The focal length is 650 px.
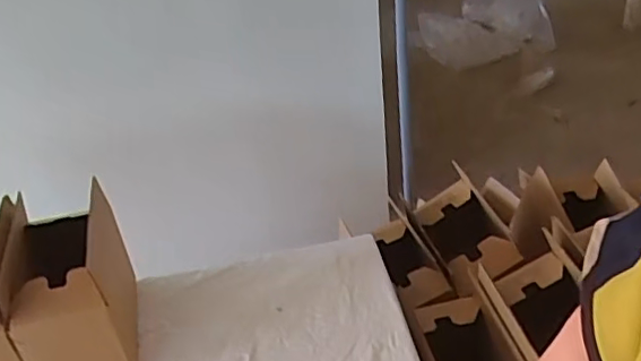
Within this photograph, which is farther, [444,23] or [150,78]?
[444,23]

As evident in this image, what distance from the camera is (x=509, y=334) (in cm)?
82.9

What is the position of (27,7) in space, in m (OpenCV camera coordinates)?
(-0.391, -0.232, 0.909)

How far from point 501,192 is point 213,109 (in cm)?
67.7

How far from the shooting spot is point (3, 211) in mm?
893

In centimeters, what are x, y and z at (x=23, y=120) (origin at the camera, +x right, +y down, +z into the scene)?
(-50.8, -10.3, 116.3)

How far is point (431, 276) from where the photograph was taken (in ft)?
3.37

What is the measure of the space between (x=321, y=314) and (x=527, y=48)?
1.91 metres

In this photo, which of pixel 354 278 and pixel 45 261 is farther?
pixel 354 278

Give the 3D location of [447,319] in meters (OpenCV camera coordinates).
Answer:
(0.184, 0.202, 0.937)

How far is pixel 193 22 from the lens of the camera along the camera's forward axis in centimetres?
79.8

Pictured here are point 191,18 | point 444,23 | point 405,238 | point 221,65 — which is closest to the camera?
point 191,18

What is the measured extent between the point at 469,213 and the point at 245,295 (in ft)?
1.46

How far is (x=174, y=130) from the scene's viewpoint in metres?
1.12

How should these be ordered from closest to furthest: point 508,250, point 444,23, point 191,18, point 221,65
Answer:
1. point 191,18
2. point 221,65
3. point 508,250
4. point 444,23

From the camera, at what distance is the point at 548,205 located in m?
1.13

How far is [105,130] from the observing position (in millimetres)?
1178

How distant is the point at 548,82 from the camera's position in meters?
2.35

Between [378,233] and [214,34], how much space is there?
0.50m

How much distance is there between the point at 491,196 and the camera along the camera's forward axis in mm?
1387

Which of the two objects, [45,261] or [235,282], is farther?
[235,282]

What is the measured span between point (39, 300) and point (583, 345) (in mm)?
621

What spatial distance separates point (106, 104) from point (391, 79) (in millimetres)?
469
